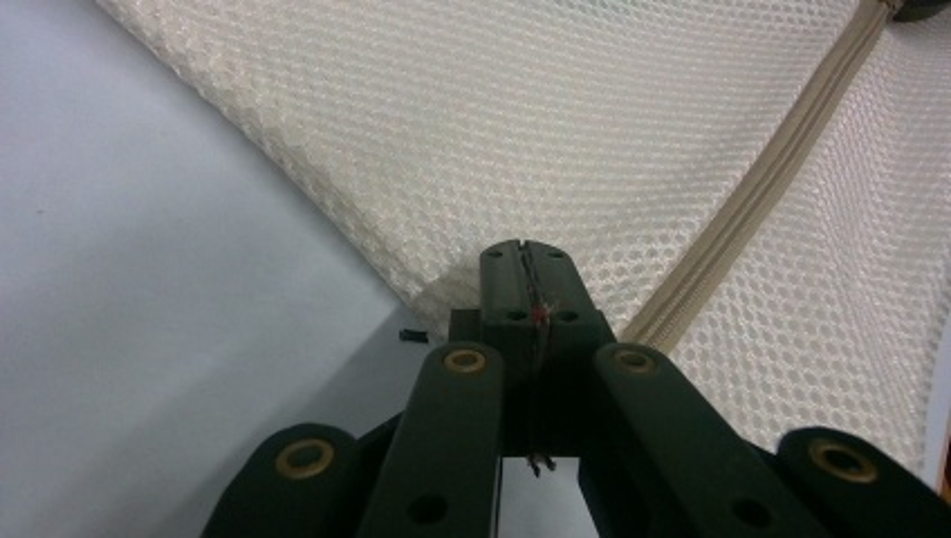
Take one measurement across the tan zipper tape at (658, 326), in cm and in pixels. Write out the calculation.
Real size ≈ 1.2 cm
Edge pixels: (753, 167), (784, 190)
Size in pixels = √((784 − 753)² + (190 − 167)²) = 39 px
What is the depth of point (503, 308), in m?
0.08
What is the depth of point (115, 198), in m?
0.10
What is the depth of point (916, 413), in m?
0.14
